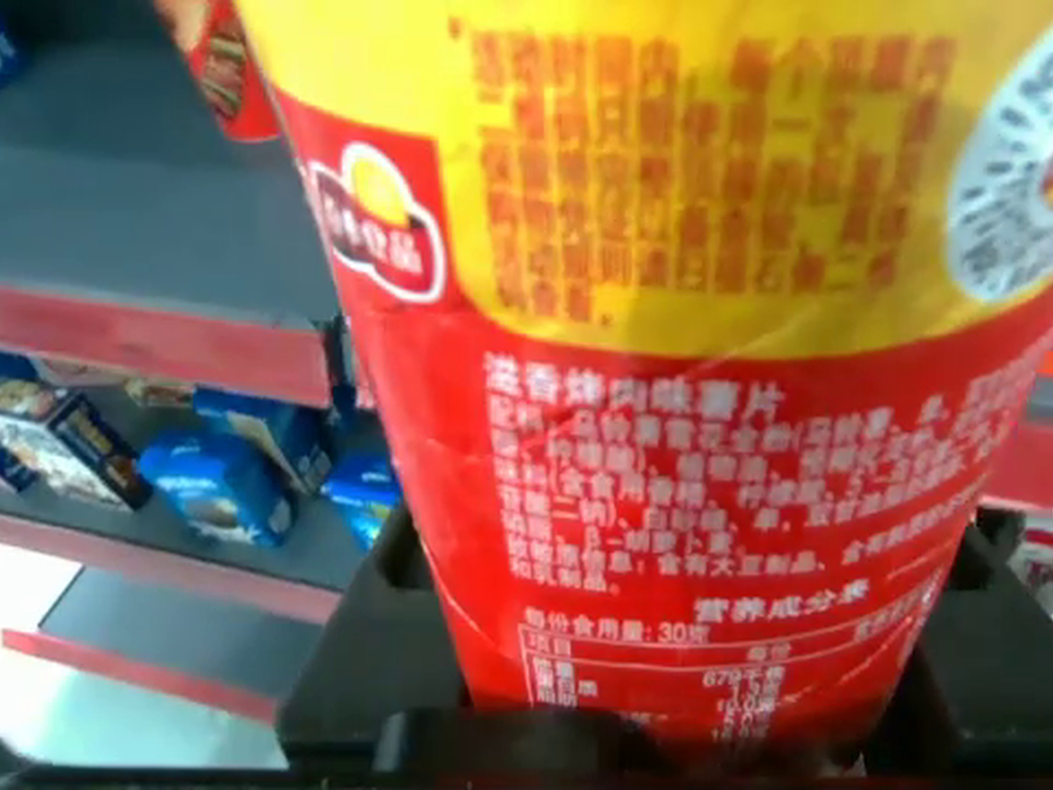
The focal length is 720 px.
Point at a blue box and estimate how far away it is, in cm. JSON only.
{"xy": [207, 468], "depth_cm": 68.5}
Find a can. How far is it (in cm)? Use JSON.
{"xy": [709, 220], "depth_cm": 3.9}
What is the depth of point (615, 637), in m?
0.061
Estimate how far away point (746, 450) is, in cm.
4.8
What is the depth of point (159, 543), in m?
0.796
